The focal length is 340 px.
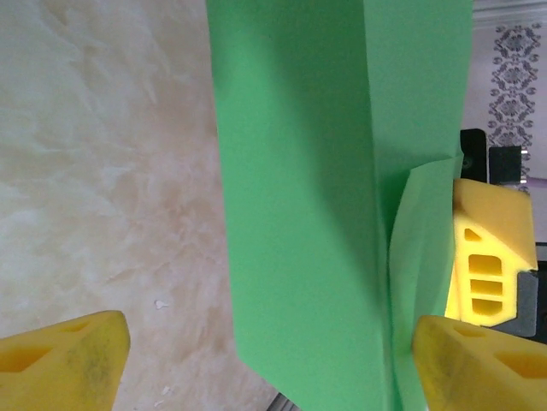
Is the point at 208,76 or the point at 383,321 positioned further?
the point at 208,76

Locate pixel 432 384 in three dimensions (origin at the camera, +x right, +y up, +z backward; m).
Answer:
(0.042, -0.045, -0.085)

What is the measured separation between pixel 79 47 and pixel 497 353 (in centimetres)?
20.8

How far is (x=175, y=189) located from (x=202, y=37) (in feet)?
0.415

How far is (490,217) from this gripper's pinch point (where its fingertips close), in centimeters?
8.8

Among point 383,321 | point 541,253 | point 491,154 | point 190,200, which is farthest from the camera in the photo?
point 190,200

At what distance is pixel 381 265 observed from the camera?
8.4 centimetres

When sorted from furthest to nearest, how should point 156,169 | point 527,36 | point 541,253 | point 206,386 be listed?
point 527,36, point 206,386, point 156,169, point 541,253

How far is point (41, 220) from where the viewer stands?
15.8 centimetres

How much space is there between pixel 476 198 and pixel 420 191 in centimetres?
4.6

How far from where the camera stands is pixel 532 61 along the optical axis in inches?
23.58

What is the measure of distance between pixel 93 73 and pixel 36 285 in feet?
0.368

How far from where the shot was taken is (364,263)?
0.086 m

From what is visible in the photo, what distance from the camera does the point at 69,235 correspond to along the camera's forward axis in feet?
0.568

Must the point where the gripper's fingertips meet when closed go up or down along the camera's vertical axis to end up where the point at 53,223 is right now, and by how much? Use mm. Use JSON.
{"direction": "up", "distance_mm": 27}

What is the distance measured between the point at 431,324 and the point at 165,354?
22.5cm

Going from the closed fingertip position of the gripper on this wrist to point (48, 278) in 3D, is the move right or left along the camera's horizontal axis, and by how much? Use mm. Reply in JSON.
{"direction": "left", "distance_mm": 109}

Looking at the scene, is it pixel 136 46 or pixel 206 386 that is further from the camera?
pixel 206 386

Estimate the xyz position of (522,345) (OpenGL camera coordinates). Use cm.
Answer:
(5.5, -3.0, -7.2)

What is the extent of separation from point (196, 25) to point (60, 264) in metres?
0.200

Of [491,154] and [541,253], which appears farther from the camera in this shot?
[491,154]

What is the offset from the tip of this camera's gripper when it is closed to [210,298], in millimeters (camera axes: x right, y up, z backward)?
(-55, -50, -222)

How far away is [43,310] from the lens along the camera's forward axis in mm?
163

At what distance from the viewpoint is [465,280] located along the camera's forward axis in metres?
0.131

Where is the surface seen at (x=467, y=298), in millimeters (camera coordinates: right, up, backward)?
(81, -36, -135)

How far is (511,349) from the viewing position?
2.78 inches

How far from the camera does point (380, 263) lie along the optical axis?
0.276 feet
